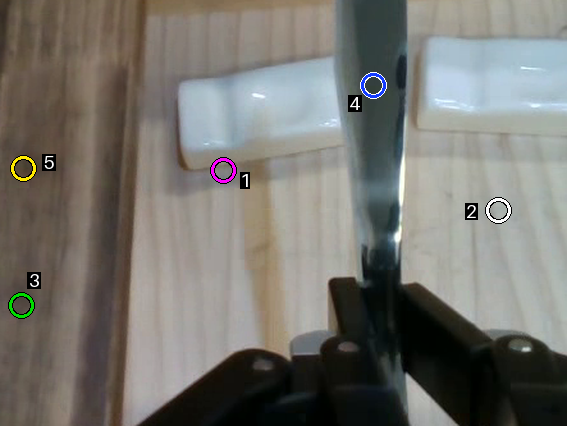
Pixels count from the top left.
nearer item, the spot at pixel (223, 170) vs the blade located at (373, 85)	blade located at (373, 85)
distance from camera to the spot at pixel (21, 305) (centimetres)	26.2
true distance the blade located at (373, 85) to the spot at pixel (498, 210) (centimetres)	22.1
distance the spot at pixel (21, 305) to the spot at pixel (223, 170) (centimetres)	14.9
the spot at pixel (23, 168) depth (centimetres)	27.7
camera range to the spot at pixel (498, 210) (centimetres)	37.1
